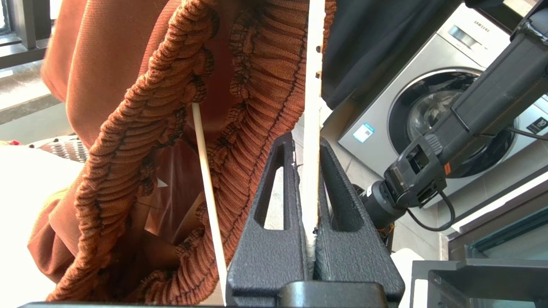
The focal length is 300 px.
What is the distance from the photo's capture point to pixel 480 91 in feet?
1.300

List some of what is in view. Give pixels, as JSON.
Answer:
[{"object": "washing machine", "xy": [415, 109]}]

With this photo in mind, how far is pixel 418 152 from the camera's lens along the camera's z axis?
49.4 cm

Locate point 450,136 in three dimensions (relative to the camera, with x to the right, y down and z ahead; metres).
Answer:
(0.263, -0.026, 0.441)

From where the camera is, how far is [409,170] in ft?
1.702

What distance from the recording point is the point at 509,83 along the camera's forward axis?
0.362 meters

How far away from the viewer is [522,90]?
1.166 ft

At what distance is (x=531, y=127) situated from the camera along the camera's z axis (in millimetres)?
1150

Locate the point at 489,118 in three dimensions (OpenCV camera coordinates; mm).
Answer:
(286, -48, 390)

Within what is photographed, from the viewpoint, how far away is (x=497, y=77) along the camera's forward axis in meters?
0.375

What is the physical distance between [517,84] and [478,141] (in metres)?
0.093

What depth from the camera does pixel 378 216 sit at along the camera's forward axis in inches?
23.67
